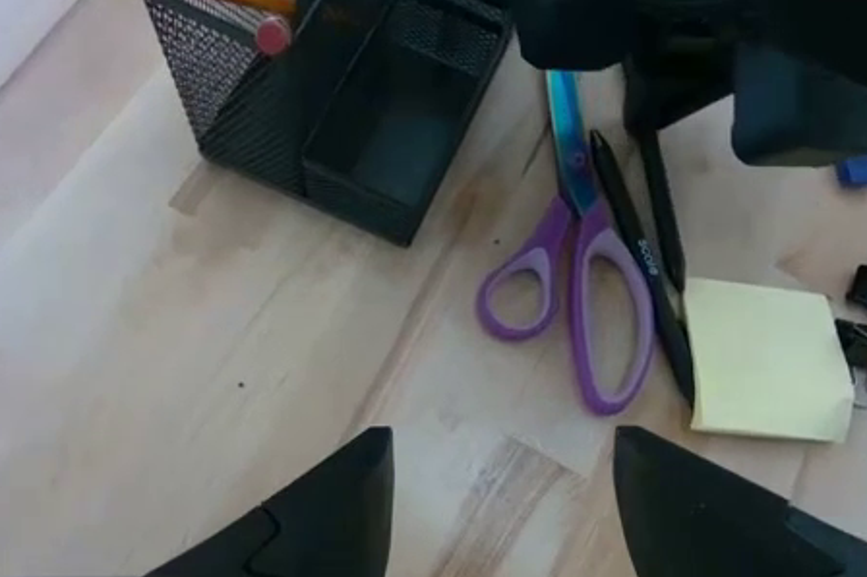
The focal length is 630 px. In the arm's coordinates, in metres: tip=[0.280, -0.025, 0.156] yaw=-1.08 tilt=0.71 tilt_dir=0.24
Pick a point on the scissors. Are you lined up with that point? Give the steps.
Scissors: at (585, 281)
Spot straight below the gripper: (397, 519)
Error right in the picture ≈ 0.083 m
Error up in the picture ≈ 0.106 m
Picture right, in the arm's axes = (cos(yaw), sin(yaw)) = (cos(-1.08), sin(-1.08)) = (0.471, -0.882)
Picture up, in the arm's axes = (-sin(yaw), cos(yaw)) = (0.882, 0.471)
Move = error right × picture right + error up × picture up = 0.083 × (0.471, -0.882) + 0.106 × (0.882, 0.471) = (0.133, -0.023) m
New position = tip + move = (0.280, -0.025) + (0.133, -0.023) = (0.413, -0.048) m
Distance to move = √(0.133² + (-0.023)²) = 0.135 m
Lined up (within 0.02 m)? 0.135 ≥ 0.02, so no
